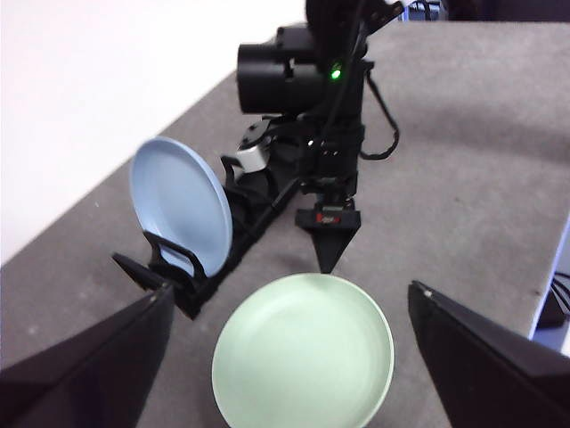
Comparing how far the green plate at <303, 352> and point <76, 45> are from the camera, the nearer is the green plate at <303, 352>.
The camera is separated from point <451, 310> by 10.8 centimeters.
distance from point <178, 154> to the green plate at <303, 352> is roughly 29.1 centimeters
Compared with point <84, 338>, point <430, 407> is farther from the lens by 30.2 centimeters.
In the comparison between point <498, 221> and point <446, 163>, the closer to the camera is point <498, 221>.
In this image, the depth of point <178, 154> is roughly 52.3 centimeters.
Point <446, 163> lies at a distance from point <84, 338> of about 59.2 centimeters.
